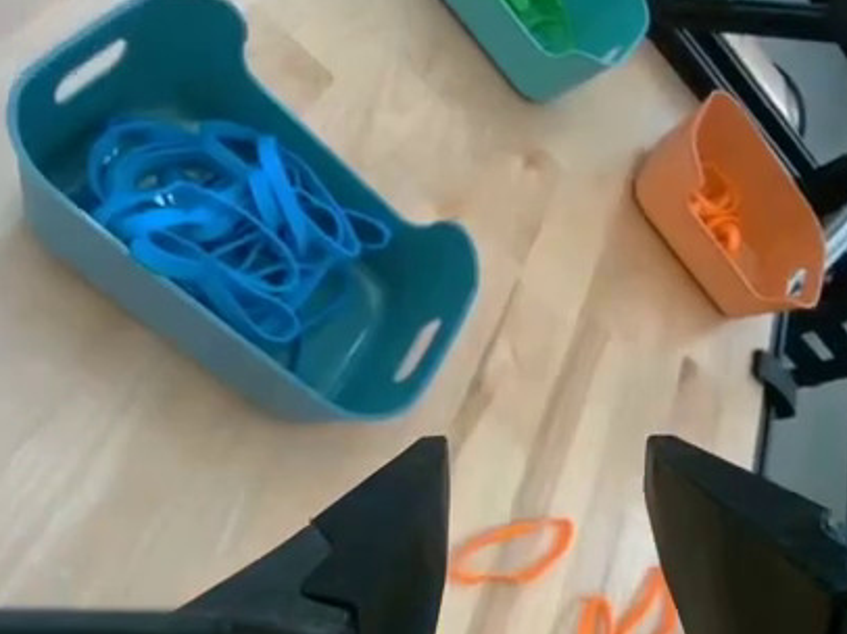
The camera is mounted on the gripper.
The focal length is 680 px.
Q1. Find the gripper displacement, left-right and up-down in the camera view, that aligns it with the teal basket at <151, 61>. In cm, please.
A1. Shift it 12.9 centimeters to the left and 7.3 centimeters up.

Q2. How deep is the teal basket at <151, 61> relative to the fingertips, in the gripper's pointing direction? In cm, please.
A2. 16.4 centimeters ahead.

